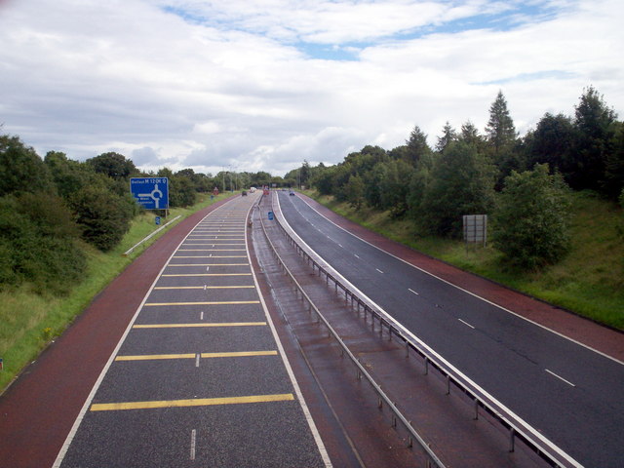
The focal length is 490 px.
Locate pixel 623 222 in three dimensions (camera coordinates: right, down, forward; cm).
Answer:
(1871, -67, 2955)

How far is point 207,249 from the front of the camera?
41.2m

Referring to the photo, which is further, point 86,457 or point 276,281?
point 276,281

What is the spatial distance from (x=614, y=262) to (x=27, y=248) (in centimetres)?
2930

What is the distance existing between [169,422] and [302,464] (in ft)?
11.9

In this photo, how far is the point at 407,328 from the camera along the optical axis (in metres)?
19.2

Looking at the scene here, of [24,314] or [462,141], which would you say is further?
[462,141]

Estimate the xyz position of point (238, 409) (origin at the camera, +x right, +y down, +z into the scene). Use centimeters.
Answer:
(-182, 433, 1216)

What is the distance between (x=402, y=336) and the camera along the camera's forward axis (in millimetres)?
16094

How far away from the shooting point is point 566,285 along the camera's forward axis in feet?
80.2

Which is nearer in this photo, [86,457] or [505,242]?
[86,457]

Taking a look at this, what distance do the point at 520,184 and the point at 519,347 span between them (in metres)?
14.3

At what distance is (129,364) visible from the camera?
604 inches

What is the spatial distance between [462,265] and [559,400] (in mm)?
20798

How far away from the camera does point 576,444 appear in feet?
34.3

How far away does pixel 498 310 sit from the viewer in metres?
22.1

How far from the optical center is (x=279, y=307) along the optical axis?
22.7 m

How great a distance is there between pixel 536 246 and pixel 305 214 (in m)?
53.5

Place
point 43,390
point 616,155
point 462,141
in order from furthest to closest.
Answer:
point 462,141 → point 616,155 → point 43,390

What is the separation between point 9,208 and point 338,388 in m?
21.9

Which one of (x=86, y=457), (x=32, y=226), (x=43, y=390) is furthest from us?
(x=32, y=226)

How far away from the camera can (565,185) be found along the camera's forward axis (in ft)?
110

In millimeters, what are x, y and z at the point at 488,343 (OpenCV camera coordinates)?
(6229, 3861, 17312)
